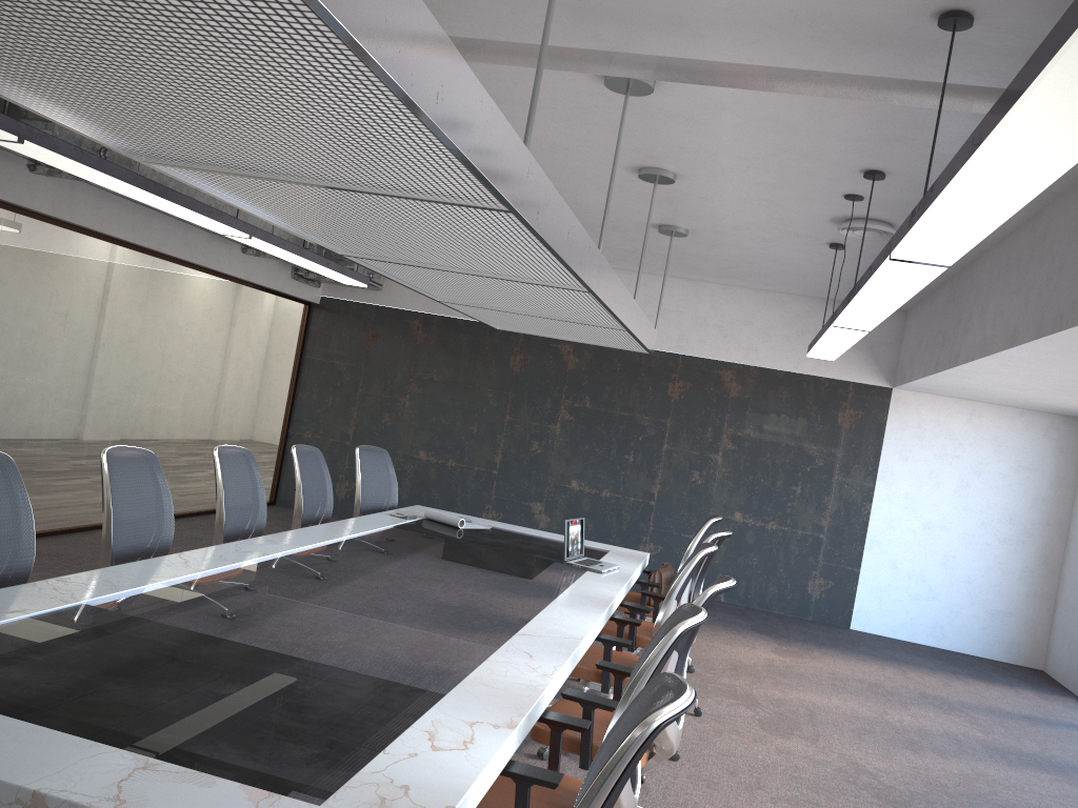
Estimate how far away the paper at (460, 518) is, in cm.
690.0
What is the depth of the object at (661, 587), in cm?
669.1
